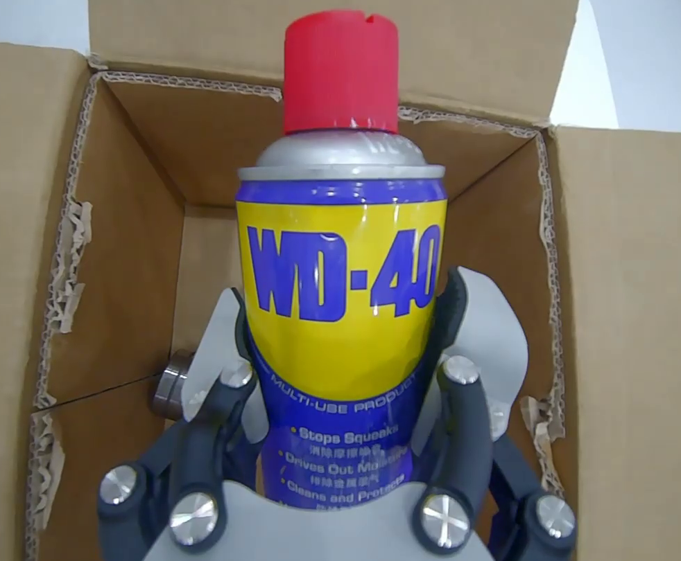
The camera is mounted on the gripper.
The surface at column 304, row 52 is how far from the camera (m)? 0.086
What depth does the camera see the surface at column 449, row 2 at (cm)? 15.6
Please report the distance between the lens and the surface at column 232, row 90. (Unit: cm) 15.5
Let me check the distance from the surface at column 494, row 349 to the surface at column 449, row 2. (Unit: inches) 6.5
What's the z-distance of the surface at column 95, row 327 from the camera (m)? 0.157
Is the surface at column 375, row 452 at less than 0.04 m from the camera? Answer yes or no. No
